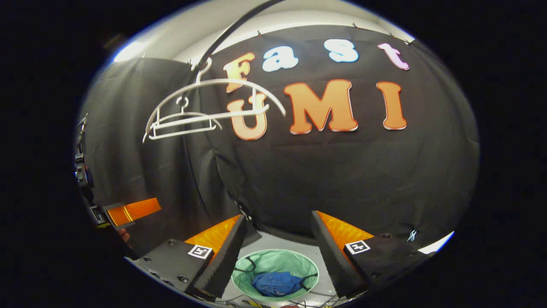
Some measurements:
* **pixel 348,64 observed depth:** 53.7 centimetres
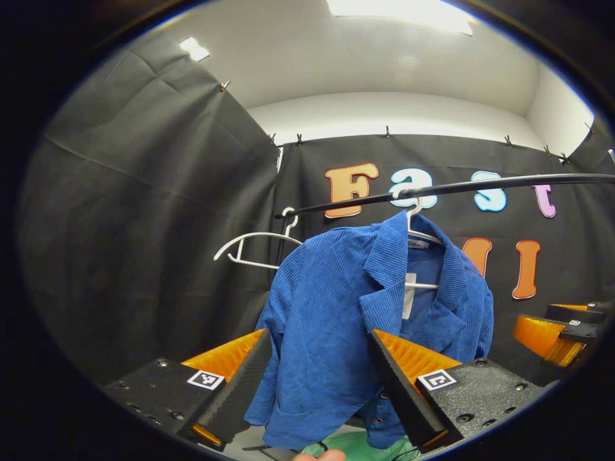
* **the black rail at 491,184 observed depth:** 21.0 centimetres
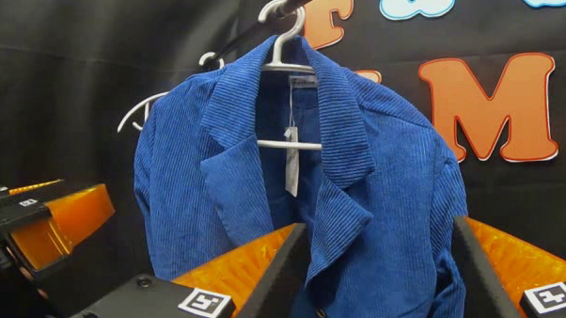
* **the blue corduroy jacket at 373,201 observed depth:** 31.9 centimetres
